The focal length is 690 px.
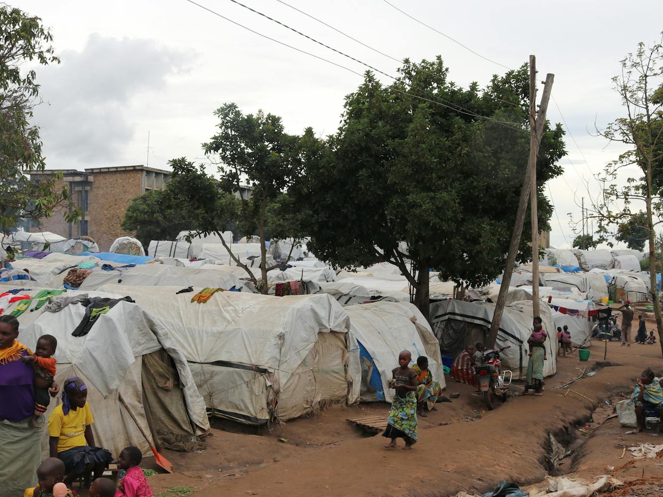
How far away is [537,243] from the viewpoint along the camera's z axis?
54.4 ft

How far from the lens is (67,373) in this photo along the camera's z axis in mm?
8135

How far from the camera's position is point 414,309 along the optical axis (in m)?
15.6

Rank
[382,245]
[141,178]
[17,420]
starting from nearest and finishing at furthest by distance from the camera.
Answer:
1. [17,420]
2. [382,245]
3. [141,178]

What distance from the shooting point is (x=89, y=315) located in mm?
8839

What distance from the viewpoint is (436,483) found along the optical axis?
9.22m

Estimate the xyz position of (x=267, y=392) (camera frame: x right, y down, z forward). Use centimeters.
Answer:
(-104, 235, 1134)

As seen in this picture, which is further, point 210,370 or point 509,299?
point 509,299

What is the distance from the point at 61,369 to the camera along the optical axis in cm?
813

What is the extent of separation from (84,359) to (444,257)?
10687mm

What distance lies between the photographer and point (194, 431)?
10.0 metres

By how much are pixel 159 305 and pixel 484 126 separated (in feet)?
28.6

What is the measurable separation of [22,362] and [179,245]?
3792cm

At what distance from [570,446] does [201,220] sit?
11424 millimetres

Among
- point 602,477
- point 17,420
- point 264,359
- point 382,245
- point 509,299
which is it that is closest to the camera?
point 17,420

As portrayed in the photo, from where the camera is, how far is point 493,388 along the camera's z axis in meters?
15.0

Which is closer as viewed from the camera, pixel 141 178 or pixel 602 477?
pixel 602 477

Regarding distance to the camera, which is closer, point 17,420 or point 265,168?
point 17,420

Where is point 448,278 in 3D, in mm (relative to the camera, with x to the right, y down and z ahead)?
(3090, 794, 18297)

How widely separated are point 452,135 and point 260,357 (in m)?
8.15

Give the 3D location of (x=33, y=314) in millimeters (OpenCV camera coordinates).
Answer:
(-3810, 849, 8972)

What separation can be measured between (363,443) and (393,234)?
7.72 meters

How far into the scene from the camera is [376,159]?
17.0 meters
